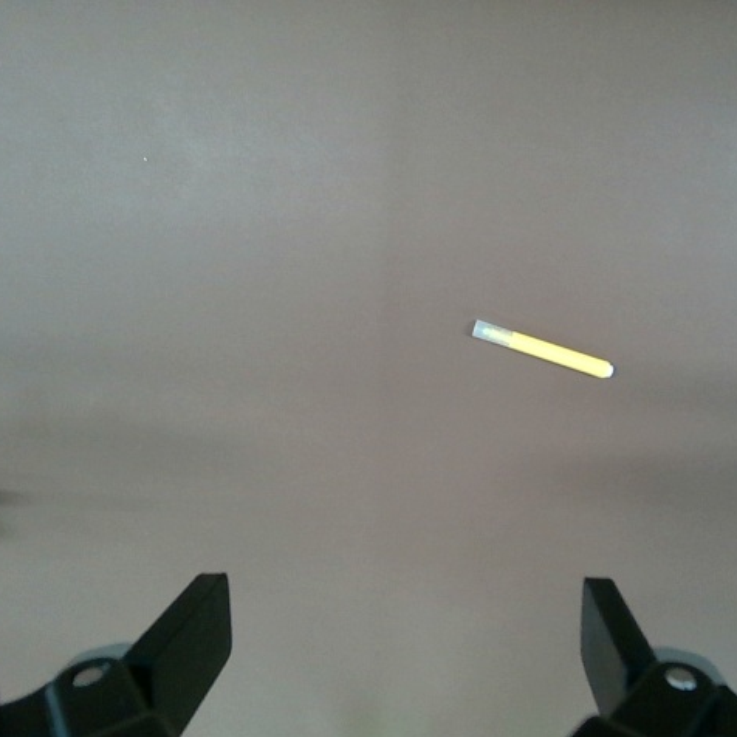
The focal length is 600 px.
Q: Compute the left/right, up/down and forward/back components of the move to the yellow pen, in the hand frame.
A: The gripper-frame move from the fingertips to the yellow pen is 9.6 cm to the right, 3.7 cm up and 38.4 cm forward.
